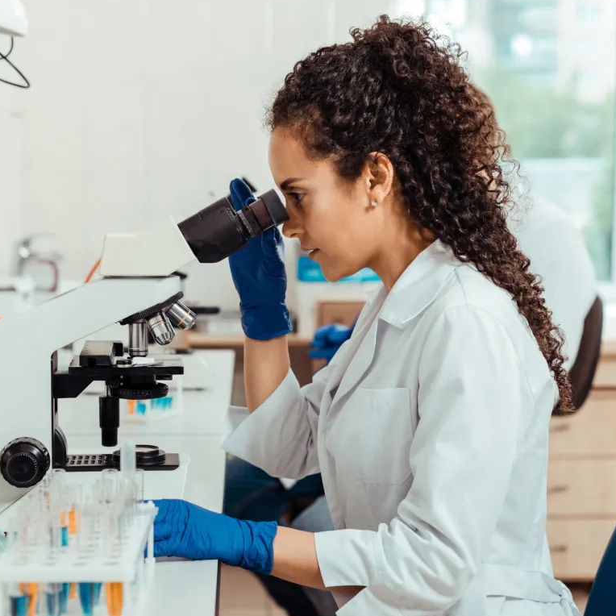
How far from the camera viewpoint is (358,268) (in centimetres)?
116

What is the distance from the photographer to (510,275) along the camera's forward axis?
1097 millimetres

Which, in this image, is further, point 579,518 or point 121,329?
point 579,518

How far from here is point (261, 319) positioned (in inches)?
54.4

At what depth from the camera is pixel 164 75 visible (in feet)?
10.5

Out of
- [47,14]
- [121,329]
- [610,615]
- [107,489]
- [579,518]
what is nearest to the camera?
[107,489]

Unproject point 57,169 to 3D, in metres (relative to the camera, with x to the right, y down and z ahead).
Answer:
(-1.02, -0.56, 3.19)

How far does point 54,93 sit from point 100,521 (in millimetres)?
2725

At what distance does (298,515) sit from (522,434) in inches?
38.9

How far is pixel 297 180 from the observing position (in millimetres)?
1091

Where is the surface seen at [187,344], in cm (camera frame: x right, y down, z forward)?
(-43, 13, 280)

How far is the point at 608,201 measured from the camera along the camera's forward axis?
11.5ft

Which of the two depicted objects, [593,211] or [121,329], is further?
[593,211]

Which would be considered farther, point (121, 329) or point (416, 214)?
point (121, 329)

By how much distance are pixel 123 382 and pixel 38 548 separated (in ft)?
1.34

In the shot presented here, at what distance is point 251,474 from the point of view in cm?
205

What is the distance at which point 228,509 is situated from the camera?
1884 millimetres

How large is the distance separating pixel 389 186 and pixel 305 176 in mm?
117

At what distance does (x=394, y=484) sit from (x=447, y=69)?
58cm

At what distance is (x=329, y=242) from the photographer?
1118 millimetres

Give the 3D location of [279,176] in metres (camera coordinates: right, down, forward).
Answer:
(-0.04, -0.19, 1.11)

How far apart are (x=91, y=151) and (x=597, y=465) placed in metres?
2.27

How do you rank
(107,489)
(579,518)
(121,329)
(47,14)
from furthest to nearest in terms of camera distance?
(47,14)
(579,518)
(121,329)
(107,489)
